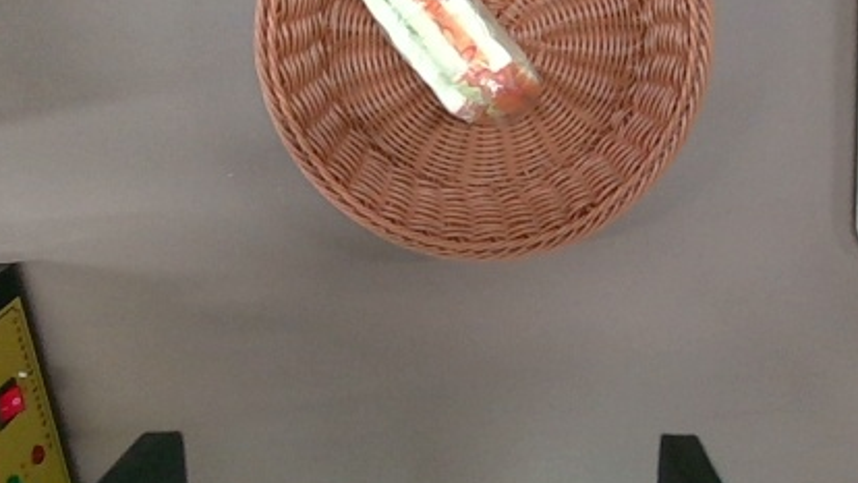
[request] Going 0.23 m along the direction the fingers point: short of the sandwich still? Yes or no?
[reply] yes
